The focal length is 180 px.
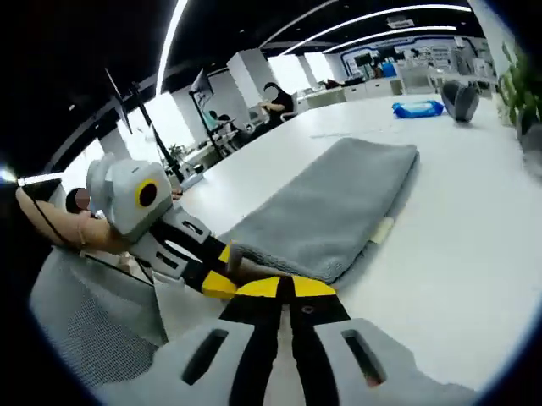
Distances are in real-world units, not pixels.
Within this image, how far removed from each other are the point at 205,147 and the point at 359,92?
2.352m

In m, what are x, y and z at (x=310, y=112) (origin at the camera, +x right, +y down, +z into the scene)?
(0.193, -0.556, 1.056)

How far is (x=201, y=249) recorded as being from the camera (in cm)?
17.1

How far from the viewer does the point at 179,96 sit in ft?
11.700

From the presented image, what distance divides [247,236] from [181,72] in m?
4.700

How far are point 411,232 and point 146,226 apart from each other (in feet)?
0.899

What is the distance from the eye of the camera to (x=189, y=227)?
0.181 meters

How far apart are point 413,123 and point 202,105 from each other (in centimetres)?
201.9

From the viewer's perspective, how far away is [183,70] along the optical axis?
2966 mm

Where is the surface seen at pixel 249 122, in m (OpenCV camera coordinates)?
(-0.781, -1.911, 4.192)

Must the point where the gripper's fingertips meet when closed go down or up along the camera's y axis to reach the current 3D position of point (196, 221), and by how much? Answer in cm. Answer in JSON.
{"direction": "up", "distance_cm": 2.9}

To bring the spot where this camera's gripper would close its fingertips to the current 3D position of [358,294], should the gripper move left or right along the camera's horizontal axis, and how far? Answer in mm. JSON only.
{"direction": "right", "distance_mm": 57}

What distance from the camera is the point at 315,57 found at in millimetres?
5146

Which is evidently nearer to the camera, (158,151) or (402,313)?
(402,313)

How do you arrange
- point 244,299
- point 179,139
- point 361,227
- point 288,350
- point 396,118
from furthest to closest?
point 179,139, point 396,118, point 361,227, point 288,350, point 244,299

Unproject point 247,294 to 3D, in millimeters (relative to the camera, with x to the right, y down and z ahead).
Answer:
(-17, 51, 83)

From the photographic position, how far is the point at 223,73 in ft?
13.073

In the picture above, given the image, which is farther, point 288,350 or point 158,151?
point 158,151

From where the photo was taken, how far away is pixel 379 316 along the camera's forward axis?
0.104m

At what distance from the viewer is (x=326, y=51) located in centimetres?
503.1

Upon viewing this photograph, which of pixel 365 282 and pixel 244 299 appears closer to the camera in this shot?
pixel 244 299

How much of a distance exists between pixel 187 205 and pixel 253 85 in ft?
13.900

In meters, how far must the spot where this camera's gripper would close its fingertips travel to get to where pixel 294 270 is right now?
0.019

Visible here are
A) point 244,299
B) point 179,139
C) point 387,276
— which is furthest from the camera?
point 179,139

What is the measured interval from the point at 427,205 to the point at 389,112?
491mm

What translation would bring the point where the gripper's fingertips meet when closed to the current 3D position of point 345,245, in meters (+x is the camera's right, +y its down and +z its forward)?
(0.051, -0.010, 0.030)

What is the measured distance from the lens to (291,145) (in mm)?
563
